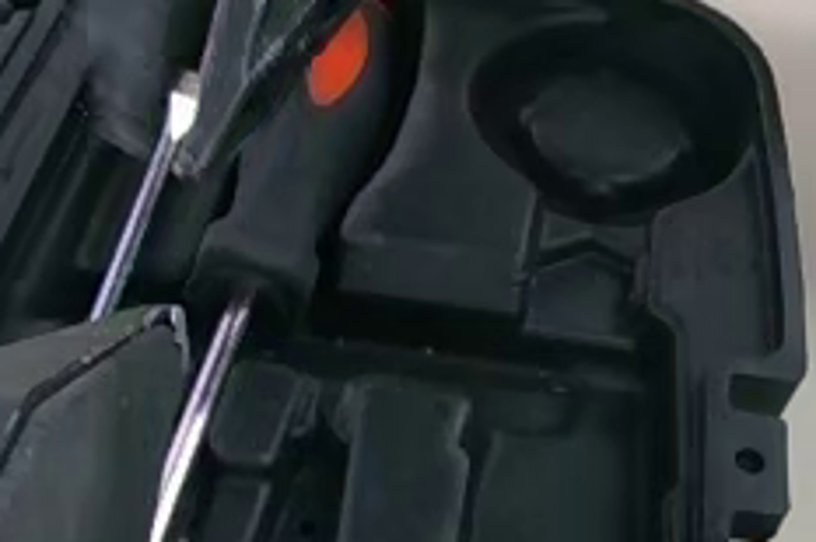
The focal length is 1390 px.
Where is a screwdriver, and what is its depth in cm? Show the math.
Pixel: (313, 155)
Endpoints: (199, 256), (306, 307)
Size in pixels = sqrt((306 - 199)^2 + (307 - 256)^2) = 119 px
Actual size ≈ 2.1 cm
Distance from the camera = focal length * actual size / size in pixels = 1390 * 2.1 / 119 = 24.5 cm
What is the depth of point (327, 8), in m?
0.212
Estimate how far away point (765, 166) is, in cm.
26.6
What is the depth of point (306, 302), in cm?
24.4
